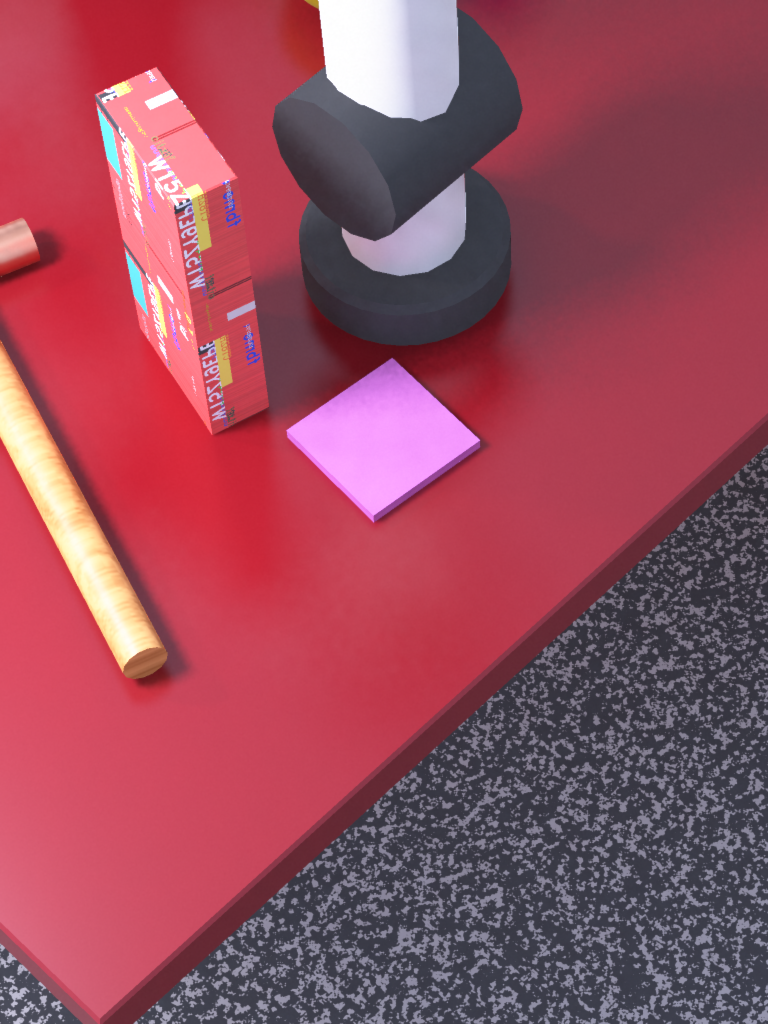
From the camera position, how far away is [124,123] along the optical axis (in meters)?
1.374

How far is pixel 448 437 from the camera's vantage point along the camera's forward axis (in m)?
1.485

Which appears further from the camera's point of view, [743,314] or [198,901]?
[743,314]

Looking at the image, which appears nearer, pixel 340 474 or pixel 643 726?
pixel 340 474

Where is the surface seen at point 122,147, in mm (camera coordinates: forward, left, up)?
(1384, 132, 184)

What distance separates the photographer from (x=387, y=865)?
2.121 m

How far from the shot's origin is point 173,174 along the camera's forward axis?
4.441ft

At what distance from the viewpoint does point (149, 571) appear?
1.453m

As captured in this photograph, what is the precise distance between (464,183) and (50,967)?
48.3cm

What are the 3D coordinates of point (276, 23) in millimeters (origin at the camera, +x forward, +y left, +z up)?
(1673, 65, 297)

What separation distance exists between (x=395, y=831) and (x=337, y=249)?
2.389 feet

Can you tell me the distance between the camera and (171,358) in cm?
150.6

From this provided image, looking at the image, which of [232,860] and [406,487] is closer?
[232,860]

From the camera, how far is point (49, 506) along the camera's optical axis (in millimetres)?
1452

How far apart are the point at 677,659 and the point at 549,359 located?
2.414 ft

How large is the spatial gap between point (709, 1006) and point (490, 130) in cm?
84.4

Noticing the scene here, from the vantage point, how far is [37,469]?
1464 mm
